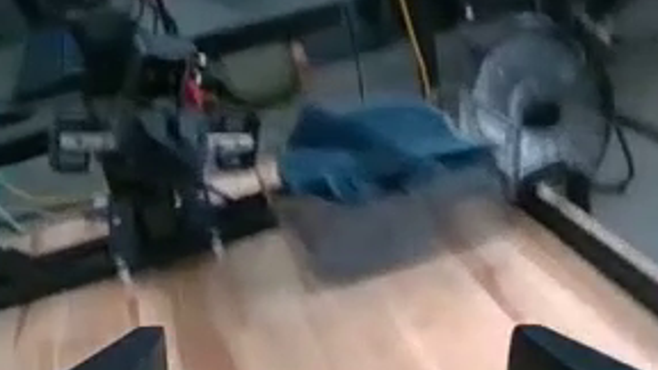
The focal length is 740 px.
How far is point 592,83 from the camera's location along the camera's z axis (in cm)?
249.1

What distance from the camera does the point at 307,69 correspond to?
358.6 centimetres

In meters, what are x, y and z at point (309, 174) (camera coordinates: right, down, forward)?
(-0.020, -0.009, 0.714)

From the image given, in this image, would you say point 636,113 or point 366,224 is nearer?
point 366,224

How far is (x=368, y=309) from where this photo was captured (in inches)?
27.06

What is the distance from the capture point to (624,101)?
326.3 centimetres

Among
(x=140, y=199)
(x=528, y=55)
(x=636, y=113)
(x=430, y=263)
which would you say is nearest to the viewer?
(x=430, y=263)

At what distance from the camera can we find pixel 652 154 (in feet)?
9.17

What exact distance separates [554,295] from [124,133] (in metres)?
0.39

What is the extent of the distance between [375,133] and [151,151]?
0.752ft

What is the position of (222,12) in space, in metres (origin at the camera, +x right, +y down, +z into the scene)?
(-0.182, -0.291, 1.267)

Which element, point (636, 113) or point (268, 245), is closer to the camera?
point (268, 245)

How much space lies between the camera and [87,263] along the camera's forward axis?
819 millimetres

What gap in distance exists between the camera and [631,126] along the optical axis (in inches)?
119.90

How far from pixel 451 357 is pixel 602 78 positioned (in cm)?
213.0

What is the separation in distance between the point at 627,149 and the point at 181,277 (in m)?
2.43

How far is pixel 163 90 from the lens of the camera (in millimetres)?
643

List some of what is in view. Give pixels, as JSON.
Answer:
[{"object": "transparent bin", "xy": [364, 231]}]
